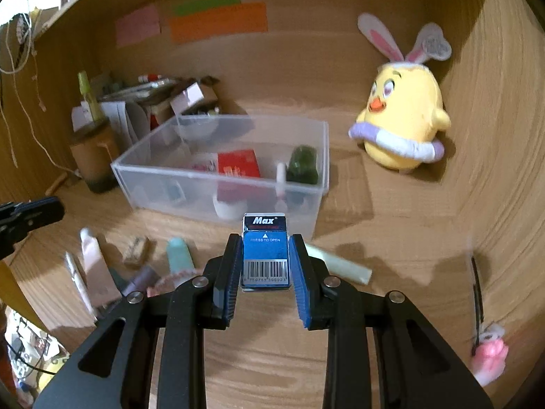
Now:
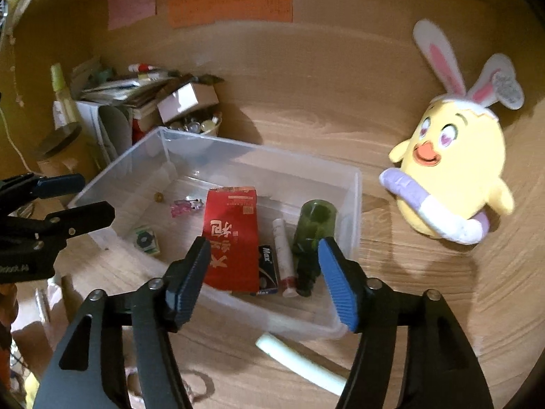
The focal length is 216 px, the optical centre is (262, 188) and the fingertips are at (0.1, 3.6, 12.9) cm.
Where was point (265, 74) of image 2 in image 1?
[251, 72]
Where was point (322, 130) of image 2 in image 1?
[299, 110]
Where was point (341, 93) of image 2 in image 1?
[309, 78]
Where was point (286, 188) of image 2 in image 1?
[277, 152]
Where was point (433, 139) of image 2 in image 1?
[379, 94]
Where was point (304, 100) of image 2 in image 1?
[283, 88]
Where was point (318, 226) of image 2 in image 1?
[304, 166]
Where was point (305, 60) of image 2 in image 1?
[280, 58]
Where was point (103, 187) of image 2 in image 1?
[132, 161]
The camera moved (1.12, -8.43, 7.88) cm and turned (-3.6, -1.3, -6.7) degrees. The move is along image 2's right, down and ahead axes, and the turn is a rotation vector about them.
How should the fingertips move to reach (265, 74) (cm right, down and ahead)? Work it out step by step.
Match in image 1: (251, 72)
Lens distortion: too large to triangulate
Depth ≈ 29.6 cm
Right of the camera ≈ 0.5 cm
Down from the camera ≈ -17.4 cm
From the fingertips = (right, down, depth) − fingertips = (0.5, -17.4, 29.6) − (0.1, 3.6, 12.9) = (0.4, -21.0, 16.7) cm
Between the fingers? no
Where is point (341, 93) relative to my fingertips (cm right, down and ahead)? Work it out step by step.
Match in image 1: (309, 78)
Lens distortion: too large to triangulate
Depth ≈ 28.1 cm
Right of the camera ≈ 11.5 cm
Down from the camera ≈ -14.1 cm
From the fingertips = (right, down, depth) − fingertips = (11.5, -14.1, 28.1) − (0.1, 3.6, 12.9) = (11.4, -17.7, 15.2) cm
Between the fingers? no
